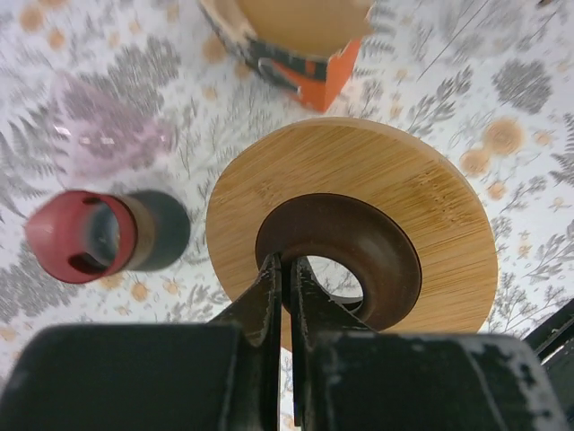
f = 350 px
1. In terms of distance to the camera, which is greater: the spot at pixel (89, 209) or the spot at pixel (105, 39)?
the spot at pixel (105, 39)
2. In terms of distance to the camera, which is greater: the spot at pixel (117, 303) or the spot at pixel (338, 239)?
the spot at pixel (117, 303)
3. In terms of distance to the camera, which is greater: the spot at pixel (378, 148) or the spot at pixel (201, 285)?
the spot at pixel (201, 285)
